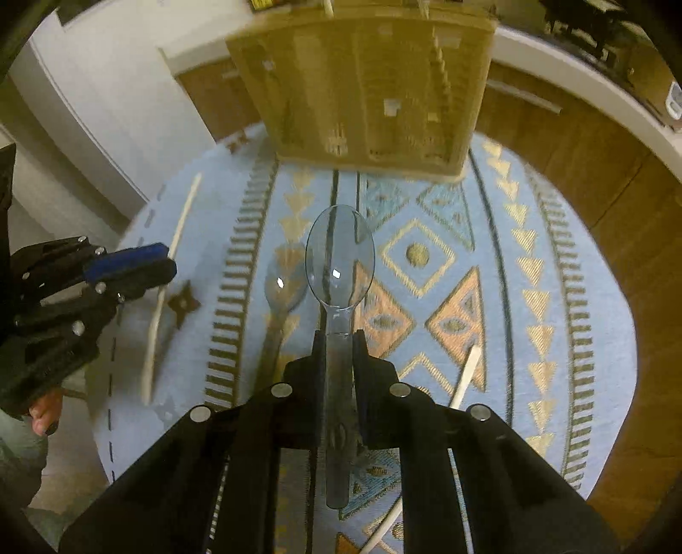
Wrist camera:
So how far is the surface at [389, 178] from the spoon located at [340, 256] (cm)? 12.5 cm
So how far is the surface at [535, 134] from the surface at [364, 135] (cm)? 36.1 cm
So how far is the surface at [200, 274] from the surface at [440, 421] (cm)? 21.9 cm
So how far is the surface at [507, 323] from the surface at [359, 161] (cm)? 17.9 cm
